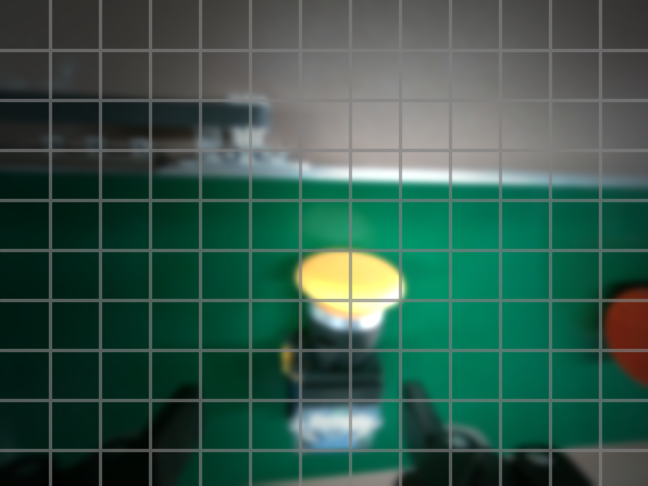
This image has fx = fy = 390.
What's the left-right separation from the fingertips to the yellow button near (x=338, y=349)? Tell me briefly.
Estimate: 1.5cm to the right.
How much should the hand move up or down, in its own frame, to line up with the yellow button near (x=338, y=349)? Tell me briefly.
2.6cm up.
